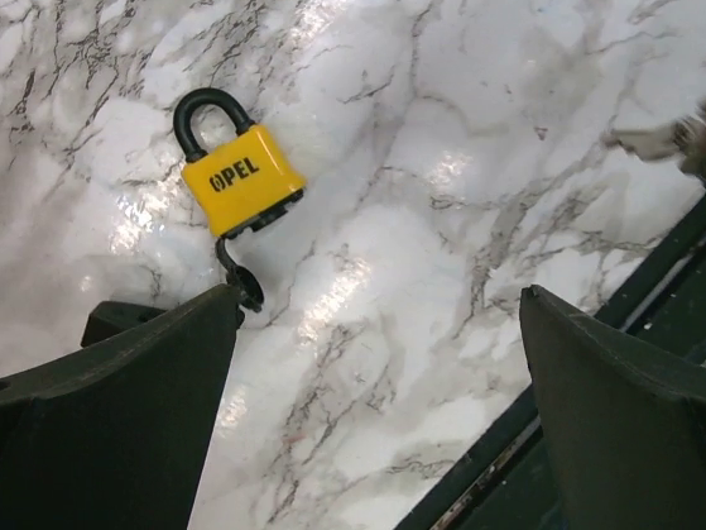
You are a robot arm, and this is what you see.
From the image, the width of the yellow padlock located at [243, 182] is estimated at 42 millimetres.
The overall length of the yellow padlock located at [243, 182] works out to 67 millimetres.
